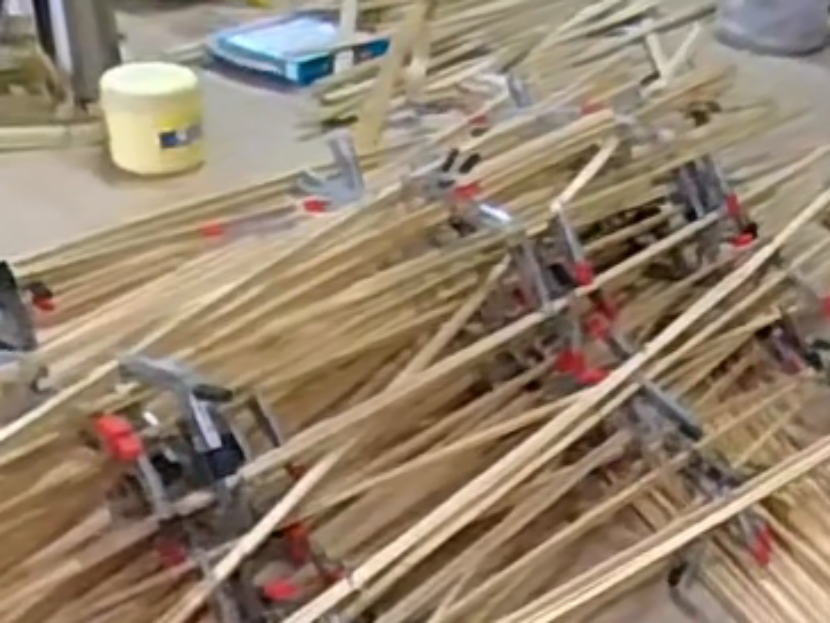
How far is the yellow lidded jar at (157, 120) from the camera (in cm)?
110.4
